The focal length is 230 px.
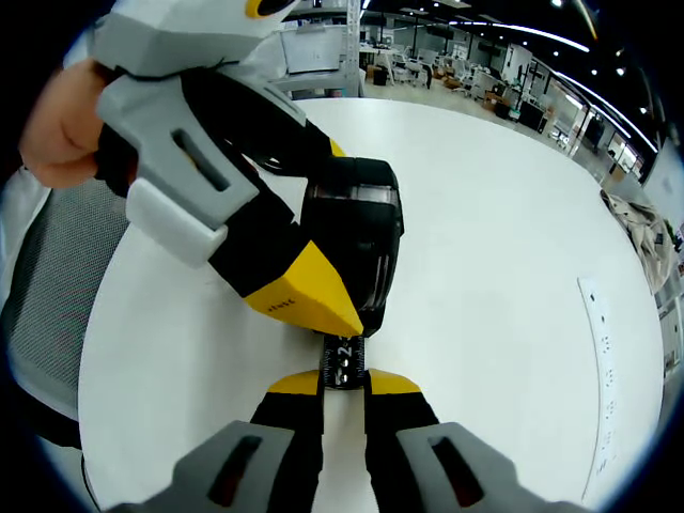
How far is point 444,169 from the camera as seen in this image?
245 mm

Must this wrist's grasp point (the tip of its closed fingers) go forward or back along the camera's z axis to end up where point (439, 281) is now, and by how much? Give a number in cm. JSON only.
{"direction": "forward", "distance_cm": 3.5}

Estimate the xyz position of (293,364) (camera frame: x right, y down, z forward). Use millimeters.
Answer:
(-33, 63, 128)

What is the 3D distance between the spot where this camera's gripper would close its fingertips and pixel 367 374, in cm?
2.5

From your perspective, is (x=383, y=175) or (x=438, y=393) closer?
(x=383, y=175)

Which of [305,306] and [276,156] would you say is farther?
[276,156]

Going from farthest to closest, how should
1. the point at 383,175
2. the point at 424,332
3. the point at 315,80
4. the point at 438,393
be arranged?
1. the point at 315,80
2. the point at 424,332
3. the point at 438,393
4. the point at 383,175

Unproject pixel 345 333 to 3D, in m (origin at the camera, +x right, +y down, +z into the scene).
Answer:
(0.000, 0.029, 0.091)

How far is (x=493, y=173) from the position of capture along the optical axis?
25.2 cm

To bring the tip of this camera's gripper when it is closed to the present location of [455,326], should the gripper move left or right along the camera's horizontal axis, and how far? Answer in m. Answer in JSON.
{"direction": "right", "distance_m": 0.073}

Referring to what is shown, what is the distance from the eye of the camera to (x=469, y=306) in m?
0.15

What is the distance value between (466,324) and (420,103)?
3.46 metres

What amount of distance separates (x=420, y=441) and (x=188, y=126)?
11.7 cm

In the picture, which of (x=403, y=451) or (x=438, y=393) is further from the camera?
(x=438, y=393)

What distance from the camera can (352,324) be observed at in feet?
0.28

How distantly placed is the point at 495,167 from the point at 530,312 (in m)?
0.23

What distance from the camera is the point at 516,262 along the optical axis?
0.562ft

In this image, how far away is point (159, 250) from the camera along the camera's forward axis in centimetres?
17.6

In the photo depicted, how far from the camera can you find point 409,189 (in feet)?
0.71

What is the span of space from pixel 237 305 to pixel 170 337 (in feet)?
0.22

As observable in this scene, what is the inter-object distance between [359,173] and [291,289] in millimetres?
60

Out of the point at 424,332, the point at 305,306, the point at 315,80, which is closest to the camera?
the point at 305,306

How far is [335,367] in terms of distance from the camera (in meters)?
0.11

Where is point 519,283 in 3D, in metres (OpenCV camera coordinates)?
(0.156, 0.018, 0.159)

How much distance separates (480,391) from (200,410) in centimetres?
18.9

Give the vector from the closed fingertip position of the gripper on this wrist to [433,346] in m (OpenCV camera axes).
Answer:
(0.054, -0.007, 0.009)

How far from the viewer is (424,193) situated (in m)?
0.21
